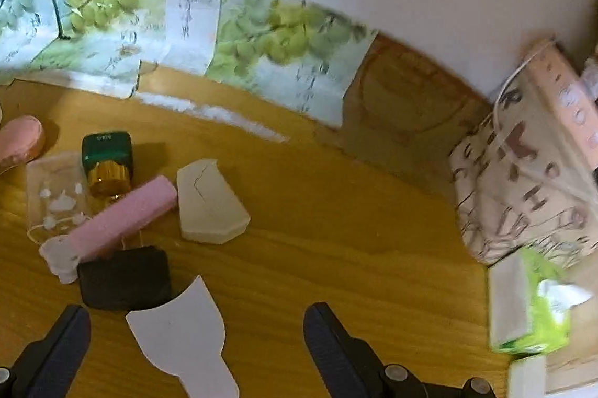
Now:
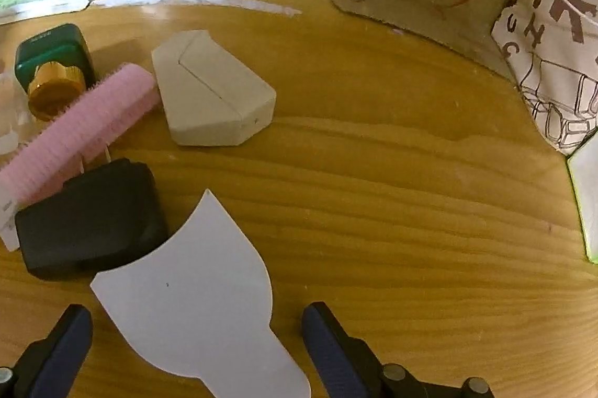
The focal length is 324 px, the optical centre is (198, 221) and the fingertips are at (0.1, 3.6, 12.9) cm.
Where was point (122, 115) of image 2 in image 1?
[152, 213]
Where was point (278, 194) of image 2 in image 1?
[239, 279]
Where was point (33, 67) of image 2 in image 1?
[96, 160]
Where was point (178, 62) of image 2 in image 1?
[193, 185]
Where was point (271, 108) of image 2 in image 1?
[245, 226]
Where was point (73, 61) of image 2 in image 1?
[123, 162]
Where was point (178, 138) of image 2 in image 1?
[184, 235]
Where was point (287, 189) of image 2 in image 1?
[245, 277]
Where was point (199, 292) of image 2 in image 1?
[185, 330]
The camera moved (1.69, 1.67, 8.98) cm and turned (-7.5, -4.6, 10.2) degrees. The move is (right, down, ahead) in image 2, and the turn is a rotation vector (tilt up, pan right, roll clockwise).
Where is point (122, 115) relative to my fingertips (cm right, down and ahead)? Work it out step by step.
Match in image 1: (152, 213)
Lens distortion: too large to triangulate
Depth by eye ≈ 13.7 cm
Right of the camera ≈ -3.4 cm
Down from the camera ≈ -4.8 cm
Offset = (right, down, depth) - fingertips = (-3.4, -4.8, 13.7) - (0.1, 3.6, 12.9) = (-3.5, -8.4, 0.8) cm
Would closing now pinch that exact spot? no
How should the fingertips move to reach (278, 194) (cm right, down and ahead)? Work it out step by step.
Match in image 1: (239, 279)
Lens distortion: too large to triangulate
Depth by eye ≈ 14.0 cm
Right of the camera = (x - centre x) · depth / focal length = (278 - 198) · 14.0 / 324 = 3.5 cm
Down from the camera = (y - centre y) · depth / focal length = (194 - 221) · 14.0 / 324 = -1.2 cm
Offset = (right, down, depth) - fingertips = (3.5, -1.2, 14.0) - (0.1, 3.6, 12.9) = (3.4, -4.8, 1.1) cm
Would closing now pinch that exact spot? no
